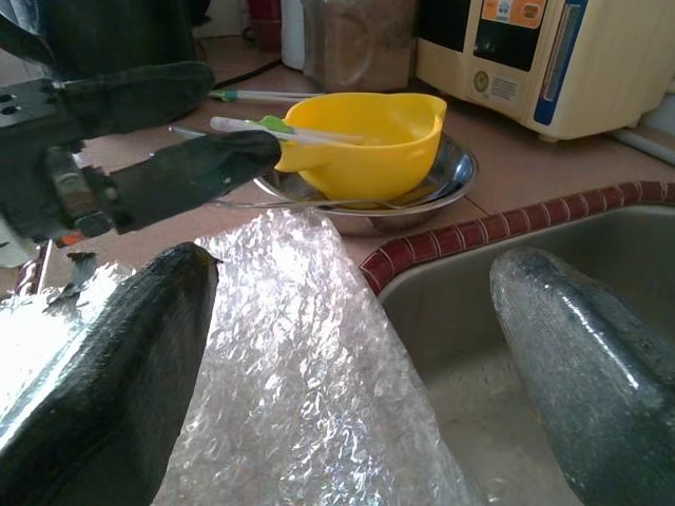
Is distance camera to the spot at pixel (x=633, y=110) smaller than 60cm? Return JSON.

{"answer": true}

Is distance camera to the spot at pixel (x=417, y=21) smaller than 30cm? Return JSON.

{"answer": false}

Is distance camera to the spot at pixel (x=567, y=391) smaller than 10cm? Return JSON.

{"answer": true}

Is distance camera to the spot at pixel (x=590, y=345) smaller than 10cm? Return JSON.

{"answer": true}

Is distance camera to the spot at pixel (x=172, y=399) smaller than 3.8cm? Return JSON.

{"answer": false}

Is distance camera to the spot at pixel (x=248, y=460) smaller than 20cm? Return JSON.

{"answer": true}

